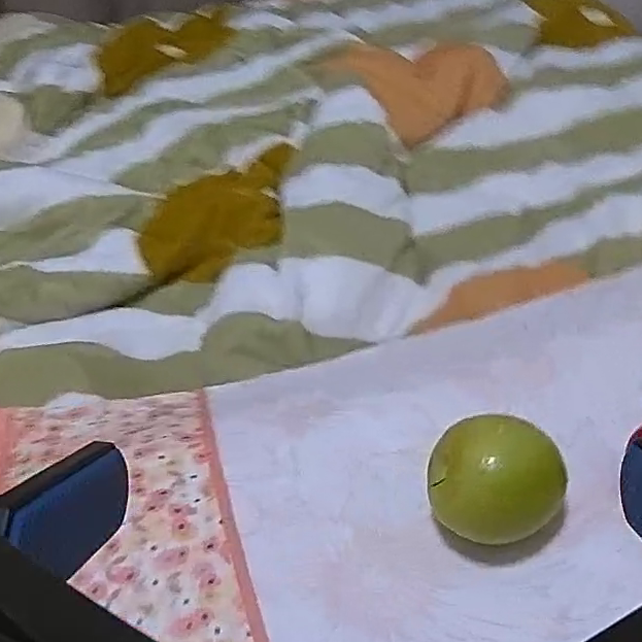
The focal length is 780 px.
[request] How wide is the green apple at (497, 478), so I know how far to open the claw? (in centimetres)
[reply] About 5.5 centimetres
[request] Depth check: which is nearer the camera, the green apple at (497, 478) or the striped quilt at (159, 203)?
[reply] The green apple
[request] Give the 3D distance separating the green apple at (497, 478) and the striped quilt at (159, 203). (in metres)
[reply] About 0.594 metres
